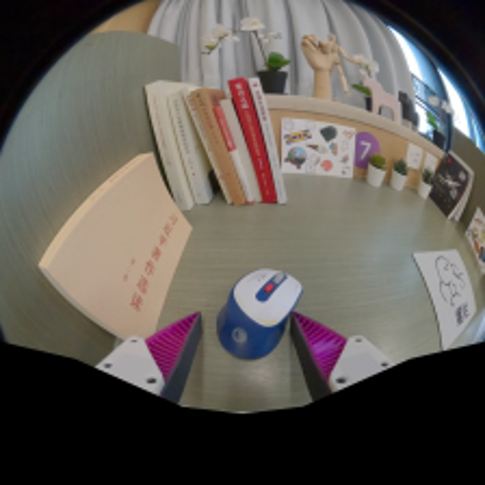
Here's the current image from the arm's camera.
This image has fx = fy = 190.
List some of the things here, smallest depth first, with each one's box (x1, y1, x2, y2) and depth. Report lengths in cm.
1. white book: [39, 154, 193, 340]; 16.0 cm
2. white book: [145, 80, 195, 210]; 20.4 cm
3. white book: [249, 78, 288, 204]; 21.8 cm
4. red book: [227, 78, 277, 204]; 22.5 cm
5. brown book: [191, 89, 247, 206]; 22.8 cm
6. white book: [221, 100, 262, 201]; 24.7 cm
7. white book: [169, 91, 214, 204]; 32.0 cm
8. small potted plant: [366, 154, 385, 186]; 39.9 cm
9. white paper with drawing: [281, 117, 355, 178]; 42.2 cm

